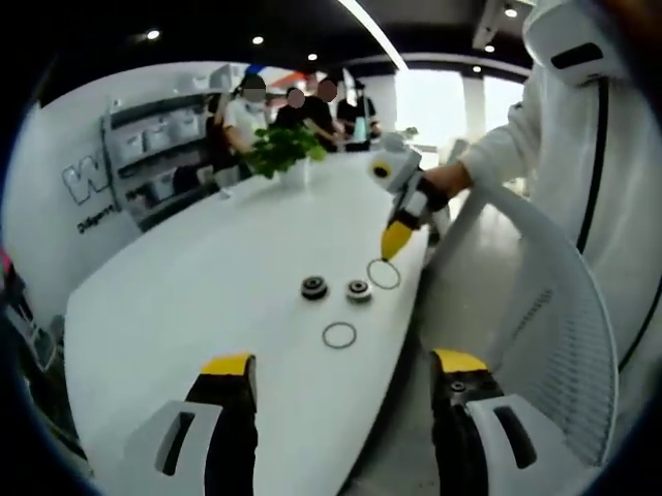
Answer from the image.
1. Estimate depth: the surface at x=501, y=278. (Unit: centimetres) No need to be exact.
19 centimetres
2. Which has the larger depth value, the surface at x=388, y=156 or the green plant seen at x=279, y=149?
the green plant seen at x=279, y=149
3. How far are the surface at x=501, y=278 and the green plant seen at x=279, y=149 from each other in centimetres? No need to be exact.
88 centimetres
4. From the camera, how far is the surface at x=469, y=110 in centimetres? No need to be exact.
358 centimetres
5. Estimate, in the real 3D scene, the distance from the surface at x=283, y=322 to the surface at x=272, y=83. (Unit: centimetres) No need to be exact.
421 centimetres
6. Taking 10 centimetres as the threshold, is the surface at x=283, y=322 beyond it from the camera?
yes
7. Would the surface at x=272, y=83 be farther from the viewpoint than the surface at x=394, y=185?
yes
